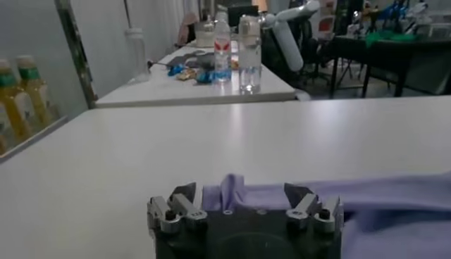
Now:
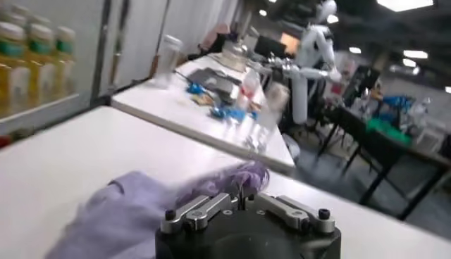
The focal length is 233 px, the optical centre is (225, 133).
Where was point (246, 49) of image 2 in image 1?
[216, 21]
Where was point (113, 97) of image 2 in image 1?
[96, 101]
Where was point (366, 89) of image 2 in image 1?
[355, 12]
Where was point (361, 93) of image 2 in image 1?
[352, 18]
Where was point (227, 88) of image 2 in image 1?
[209, 59]
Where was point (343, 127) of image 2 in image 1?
[344, 56]
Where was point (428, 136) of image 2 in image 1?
[439, 30]
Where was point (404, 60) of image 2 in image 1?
out of view
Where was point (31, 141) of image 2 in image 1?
[22, 155]
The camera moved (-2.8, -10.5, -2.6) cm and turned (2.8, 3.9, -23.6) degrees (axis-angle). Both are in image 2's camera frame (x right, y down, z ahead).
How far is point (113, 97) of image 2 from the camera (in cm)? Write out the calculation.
Match in image 1: (96, 101)
Lens distortion: small
With the camera's turn undone = (96, 101) rotated by (-2.8, -3.9, 23.6) degrees = (99, 58)
Disparity in y = 58 − 97 = -39 px
Pixels from centre = 58 − 133 = -75 px
Depth = (focal length × move down − pixels from centre × move ahead) / disparity = (233 × (-10.5) − (-75) × (-2.6)) / (-39) = (-2446.5 − 195) / (-39) = -2641.5 / (-39) = 67.7 cm
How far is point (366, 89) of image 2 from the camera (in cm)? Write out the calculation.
Match in image 1: (355, 12)
Lens distortion: small
With the camera's turn undone = (355, 12) rotated by (-2.8, -3.9, 23.6) degrees = (366, 85)
Disparity in y = 85 − 89 = -4 px, too small to triangulate
Depth by eye ≈ 567.6 cm
